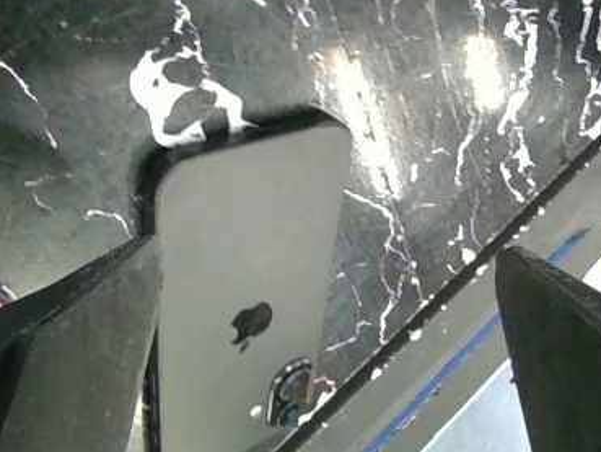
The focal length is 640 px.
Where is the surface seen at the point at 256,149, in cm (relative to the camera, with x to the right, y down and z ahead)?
(-1.3, -2.3, 18.8)

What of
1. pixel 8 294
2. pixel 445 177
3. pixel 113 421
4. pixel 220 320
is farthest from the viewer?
pixel 445 177

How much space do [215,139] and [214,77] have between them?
0.02 meters

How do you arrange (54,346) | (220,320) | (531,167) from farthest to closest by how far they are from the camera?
(531,167) > (220,320) > (54,346)

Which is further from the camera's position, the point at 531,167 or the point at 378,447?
the point at 378,447

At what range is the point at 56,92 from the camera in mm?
148

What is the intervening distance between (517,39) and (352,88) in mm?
89

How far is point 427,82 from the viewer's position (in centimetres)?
22.9

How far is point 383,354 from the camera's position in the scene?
32.2 cm

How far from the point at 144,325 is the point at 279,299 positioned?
97 millimetres

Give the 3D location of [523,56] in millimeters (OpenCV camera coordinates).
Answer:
(94, -72, 258)

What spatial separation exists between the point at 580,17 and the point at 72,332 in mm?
256

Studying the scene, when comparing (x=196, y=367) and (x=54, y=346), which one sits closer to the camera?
(x=54, y=346)

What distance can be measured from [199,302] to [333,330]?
0.09m

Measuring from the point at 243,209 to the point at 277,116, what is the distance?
0.100 ft

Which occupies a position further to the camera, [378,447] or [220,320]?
[378,447]

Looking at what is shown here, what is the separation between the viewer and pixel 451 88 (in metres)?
0.24

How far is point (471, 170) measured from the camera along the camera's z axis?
0.28 m

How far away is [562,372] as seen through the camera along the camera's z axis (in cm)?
10.5

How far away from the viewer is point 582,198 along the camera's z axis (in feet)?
1.21

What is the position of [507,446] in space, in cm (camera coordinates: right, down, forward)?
(17.6, 18.6, 54.4)

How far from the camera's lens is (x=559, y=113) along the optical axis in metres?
0.30

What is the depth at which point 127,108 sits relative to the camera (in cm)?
16.2
